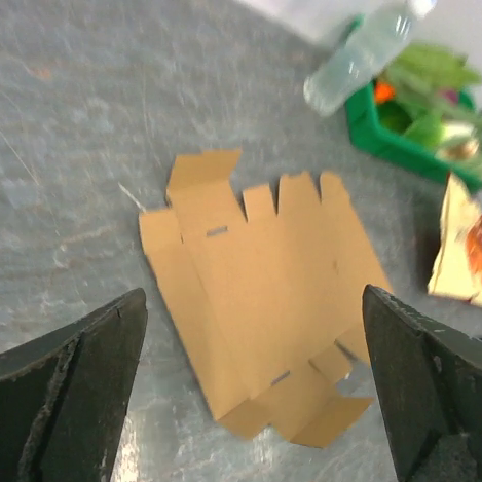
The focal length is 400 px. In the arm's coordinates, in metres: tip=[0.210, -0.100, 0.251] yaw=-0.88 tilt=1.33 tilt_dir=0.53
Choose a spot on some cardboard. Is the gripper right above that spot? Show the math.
Cardboard: pixel (260, 285)
Where the gripper would land: (95, 371)
Gap right in the image ~ 0.166 m
Gap up in the image ~ 0.105 m
Image right, in the arm's axes = (cos(yaw), sin(yaw)) = (cos(-0.88), sin(-0.88)) = (0.637, -0.771)
Image up, in the arm's axes = (-sin(yaw), cos(yaw)) = (0.771, 0.637)
Move = gap right * image right + gap up * image up = 0.166 * (0.637, -0.771) + 0.105 * (0.771, 0.637) = (0.187, -0.061) m
Target = tip + move = (0.210, -0.100) + (0.187, -0.061) = (0.397, -0.161) m
Distance to move = sqrt(0.187**2 + (-0.061)**2) = 0.197 m
Lined up (within 0.02 m)? 0.197 >= 0.02, so no
